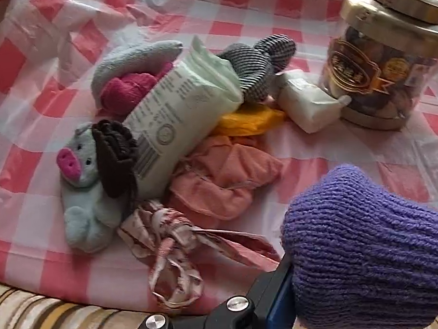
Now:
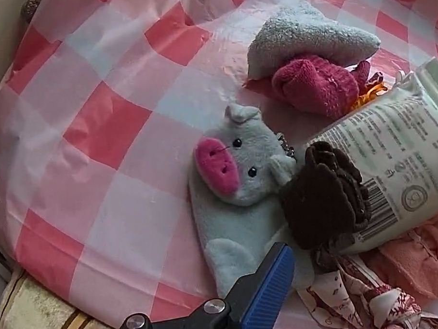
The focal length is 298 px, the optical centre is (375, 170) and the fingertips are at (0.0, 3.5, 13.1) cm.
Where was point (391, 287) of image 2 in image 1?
[163, 208]
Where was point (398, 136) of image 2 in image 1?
[157, 98]
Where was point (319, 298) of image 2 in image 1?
[130, 234]
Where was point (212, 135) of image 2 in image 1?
[65, 146]
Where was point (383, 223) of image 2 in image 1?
[150, 160]
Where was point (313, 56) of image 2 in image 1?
[128, 74]
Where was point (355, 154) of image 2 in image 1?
[136, 123]
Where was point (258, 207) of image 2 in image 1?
[96, 184]
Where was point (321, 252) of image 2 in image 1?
[132, 202]
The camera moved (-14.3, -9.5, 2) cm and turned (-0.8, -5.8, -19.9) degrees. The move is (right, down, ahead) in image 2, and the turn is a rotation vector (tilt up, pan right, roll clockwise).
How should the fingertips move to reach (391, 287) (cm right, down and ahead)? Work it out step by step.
Same point in image 1: (163, 208)
Lens distortion: too large to triangulate
Depth ≈ 17.1 cm
Right of the camera ≈ 1.0 cm
Down from the camera ≈ 7.1 cm
From the fingertips = (right, down, depth) - fingertips = (1.0, 7.1, 17.1) - (0.0, 3.5, 13.1) = (1.0, 3.6, 4.0) cm
Would closing now pinch that exact spot? no
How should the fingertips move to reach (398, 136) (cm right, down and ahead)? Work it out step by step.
Same point in image 1: (157, 98)
Lens distortion: too large to triangulate
Depth ≈ 18.7 cm
Right of the camera = (x - centre x) * depth / focal length = (398 - 375) * 18.7 / 298 = 1.4 cm
Down from the camera = (y - centre y) * depth / focal length = (136 - 170) * 18.7 / 298 = -2.1 cm
From the fingertips = (right, down, depth) - fingertips = (1.4, -2.1, 18.7) - (0.0, 3.5, 13.1) = (1.4, -5.6, 5.6) cm
Would closing now pinch that exact spot? no
